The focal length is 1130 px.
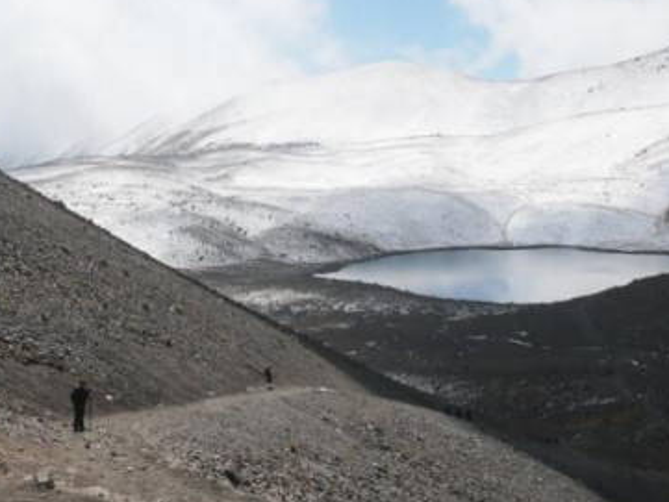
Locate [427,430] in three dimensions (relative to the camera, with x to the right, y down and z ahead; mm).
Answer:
(3467, 6742, 42863)

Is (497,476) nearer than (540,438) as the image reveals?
Yes

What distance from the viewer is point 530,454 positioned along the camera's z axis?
155 ft

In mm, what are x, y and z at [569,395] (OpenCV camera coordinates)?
(14777, 9062, 71849)

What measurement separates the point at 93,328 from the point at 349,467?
1194cm

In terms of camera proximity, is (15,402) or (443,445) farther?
(443,445)

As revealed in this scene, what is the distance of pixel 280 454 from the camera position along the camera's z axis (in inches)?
1231

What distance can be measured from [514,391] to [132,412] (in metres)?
42.7

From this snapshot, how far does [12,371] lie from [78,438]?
571 centimetres

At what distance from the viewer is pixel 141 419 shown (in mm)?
33384

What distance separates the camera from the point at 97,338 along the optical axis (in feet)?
130

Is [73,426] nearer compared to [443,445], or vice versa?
[73,426]

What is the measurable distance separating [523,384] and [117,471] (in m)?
54.4

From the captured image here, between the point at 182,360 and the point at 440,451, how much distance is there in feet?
34.0

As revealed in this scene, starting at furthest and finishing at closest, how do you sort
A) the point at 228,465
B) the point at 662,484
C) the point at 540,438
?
the point at 540,438
the point at 662,484
the point at 228,465

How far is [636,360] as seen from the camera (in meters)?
78.4

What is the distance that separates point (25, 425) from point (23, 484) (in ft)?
27.8

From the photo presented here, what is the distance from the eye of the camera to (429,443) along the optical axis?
40959mm

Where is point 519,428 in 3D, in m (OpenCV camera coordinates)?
(10.79, 10.35, 66.67)

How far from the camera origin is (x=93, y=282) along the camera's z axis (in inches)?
1816

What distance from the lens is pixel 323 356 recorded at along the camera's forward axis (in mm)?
58754

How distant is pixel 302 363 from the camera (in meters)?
53.4

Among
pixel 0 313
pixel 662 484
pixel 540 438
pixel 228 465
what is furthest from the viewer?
pixel 540 438
